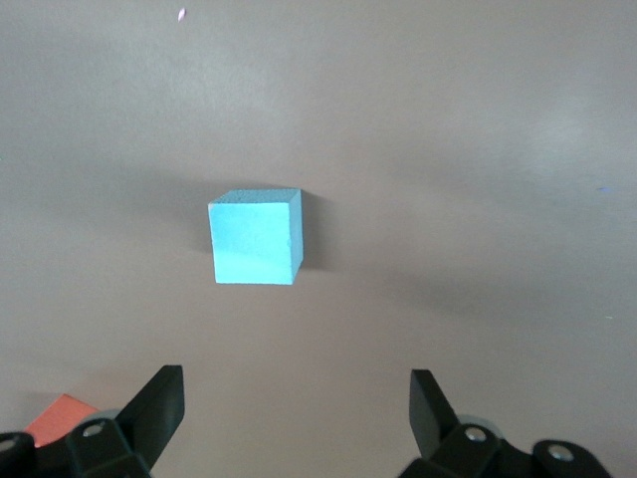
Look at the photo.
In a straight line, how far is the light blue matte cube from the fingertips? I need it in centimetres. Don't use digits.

fourteen centimetres

